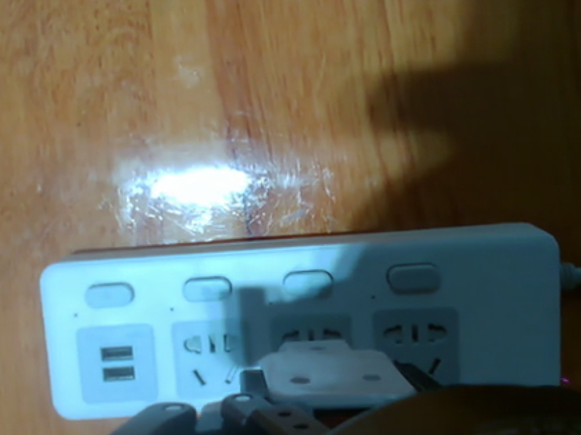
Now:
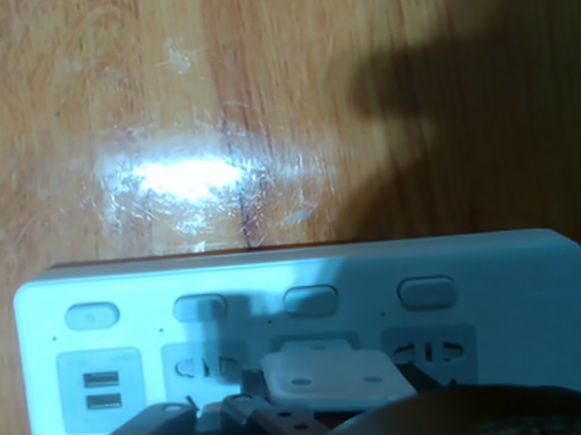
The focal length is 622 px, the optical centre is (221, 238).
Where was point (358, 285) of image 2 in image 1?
[349, 273]
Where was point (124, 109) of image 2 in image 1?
[139, 119]
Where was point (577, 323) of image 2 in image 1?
[550, 307]
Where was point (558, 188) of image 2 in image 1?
[533, 187]
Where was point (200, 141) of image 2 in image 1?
[207, 147]
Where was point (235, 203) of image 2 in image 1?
[239, 204]
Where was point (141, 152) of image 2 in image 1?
[153, 158]
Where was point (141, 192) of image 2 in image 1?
[153, 194]
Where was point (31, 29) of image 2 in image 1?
[55, 48]
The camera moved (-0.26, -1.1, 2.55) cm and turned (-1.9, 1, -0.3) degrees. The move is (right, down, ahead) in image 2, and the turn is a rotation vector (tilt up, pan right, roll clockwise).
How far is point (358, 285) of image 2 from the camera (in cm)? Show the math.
Same point in image 1: (349, 273)
Lens distortion: small
With the camera's turn undone = (349, 273) rotated by (1.9, -1, 0.3) degrees = (337, 253)
Parallax in y = 253 − 285 = -32 px
Pixels from centre = 253 − 238 = 15 px
Depth = (focal length × move down − pixels from centre × move ahead) / parallax = (622 × (-1.1) − 15 × 2.55) / (-32) = (-684.2 − 38.25) / (-32) = -722.45 / (-32) = 22.6 cm
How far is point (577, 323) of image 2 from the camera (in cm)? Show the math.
Same point in image 1: (550, 307)
Lens distortion: small
With the camera's turn undone = (550, 307) rotated by (1.9, -1, 0.3) degrees = (535, 287)
Parallax in x = 535 − 577 = -42 px
Pixels from centre = 535 − 221 = 314 px
Depth = (focal length × move right − pixels from centre × move ahead) / parallax = (622 × (-0.26) − 314 × 2.55) / (-42) = (-161.72 − 800.7) / (-42) = -962.42 / (-42) = 22.9 cm
